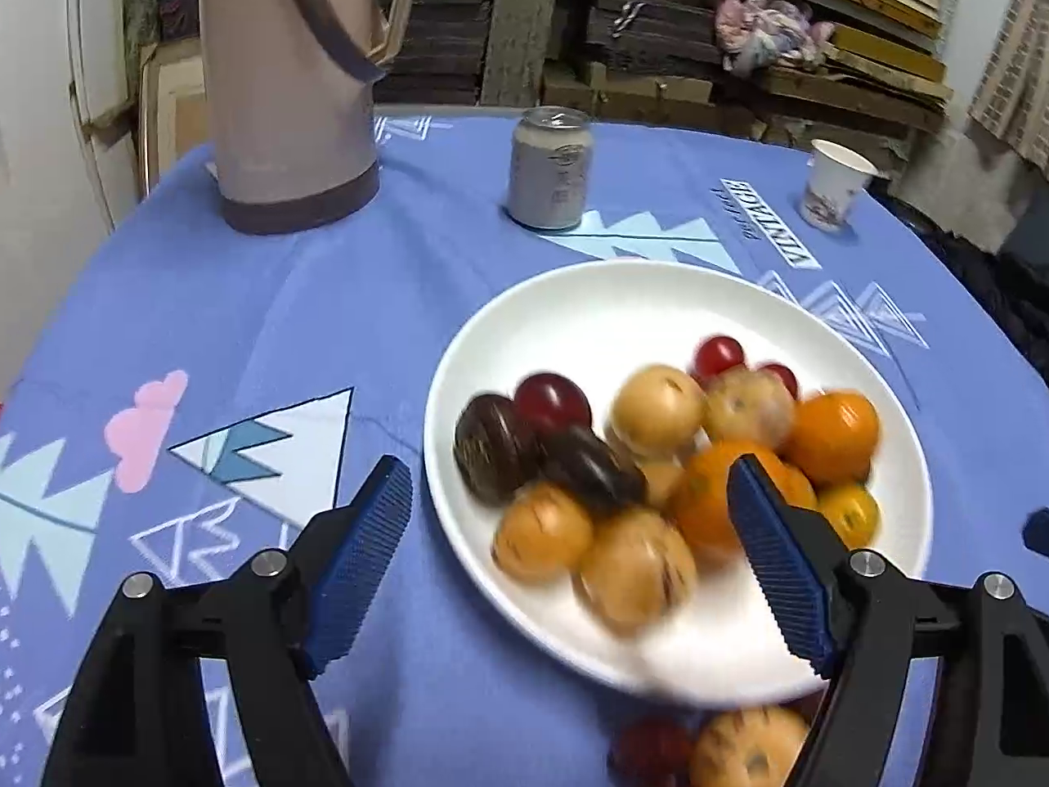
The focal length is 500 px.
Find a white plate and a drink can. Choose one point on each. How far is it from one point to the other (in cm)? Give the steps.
White plate: pixel (569, 305), depth ≈ 29.7 cm
Drink can: pixel (550, 170), depth ≈ 37.1 cm
Difference in the image plane ≈ 10.8 cm
Depth difference = 37.1 − 29.7 = 7.4 cm
Total distance = √(difference in the image plane² + depth difference²) = √(10.8² + 7.4²) = 13.1 cm
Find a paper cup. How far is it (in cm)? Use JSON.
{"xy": [835, 186], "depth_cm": 46.0}
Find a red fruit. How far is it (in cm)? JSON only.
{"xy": [655, 751], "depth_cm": 12.5}
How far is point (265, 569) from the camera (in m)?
0.068
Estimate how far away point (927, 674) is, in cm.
15.5
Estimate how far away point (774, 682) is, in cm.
13.5
